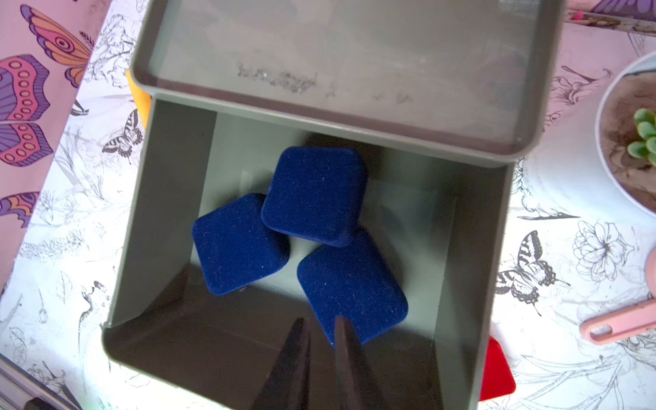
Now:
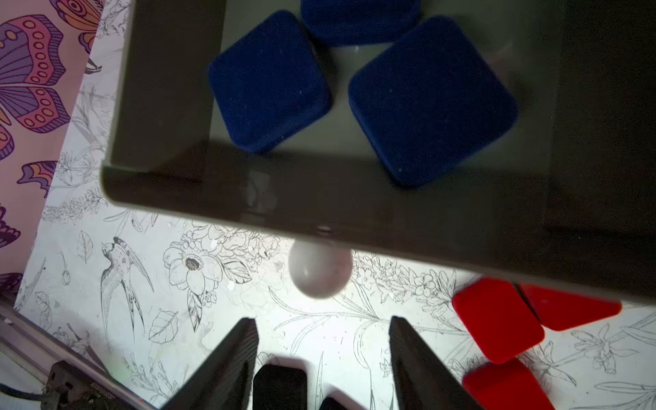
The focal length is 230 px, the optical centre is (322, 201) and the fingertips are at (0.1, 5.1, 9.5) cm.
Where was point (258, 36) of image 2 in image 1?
[232, 213]
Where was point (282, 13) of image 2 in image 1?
[252, 199]
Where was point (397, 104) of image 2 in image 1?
[330, 295]
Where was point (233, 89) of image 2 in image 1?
[211, 251]
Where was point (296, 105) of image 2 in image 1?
[257, 274]
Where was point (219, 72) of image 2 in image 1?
[200, 233]
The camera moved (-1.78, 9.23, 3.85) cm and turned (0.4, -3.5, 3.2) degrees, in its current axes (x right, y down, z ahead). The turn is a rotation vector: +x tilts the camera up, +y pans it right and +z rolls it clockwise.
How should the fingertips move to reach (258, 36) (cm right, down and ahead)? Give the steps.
In image 1: (232, 213)
Lens distortion: small
Corrected for the turn = (232, 213) rotated by (-0.4, 3.5, -3.2) degrees = (249, 219)
Shift in y = 219 - 36 = 183 px
Pixels from centre = 219 - 201 = 18 px
Depth = (focal length · move down - pixels from centre · move ahead) / shift = (230 · 9.23 - 18 · 3.85) / 183 = (2122.9 - 69.3) / 183 = 2053.6 / 183 = 11.2 cm
Right of the camera ≈ -3.1 cm
Down from the camera ≈ -7.5 cm
Offset = (right, down, depth) - fingertips = (-3.1, -7.5, 11.2) - (0.1, 5.1, 9.5) = (-3.2, -12.6, 1.7) cm
Would the fingertips close on that exact spot? no
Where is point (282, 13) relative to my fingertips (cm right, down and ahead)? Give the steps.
In image 1: (252, 199)
Lens distortion: small
Corrected for the turn = (252, 199) rotated by (-0.4, 3.5, -3.2) degrees = (267, 204)
Shift in y = 204 - 13 = 191 px
Pixels from centre = 204 - 201 = 3 px
Depth = (focal length · move down - pixels from centre · move ahead) / shift = (230 · 9.23 - 3 · 3.85) / 191 = (2122.9 - 11.55) / 191 = 2111.35 / 191 = 11.1 cm
Right of the camera ≈ -1.9 cm
Down from the camera ≈ -8.5 cm
Offset = (right, down, depth) - fingertips = (-1.9, -8.5, 11.1) - (0.1, 5.1, 9.5) = (-2.0, -13.6, 1.6) cm
Would the fingertips close on that exact spot? no
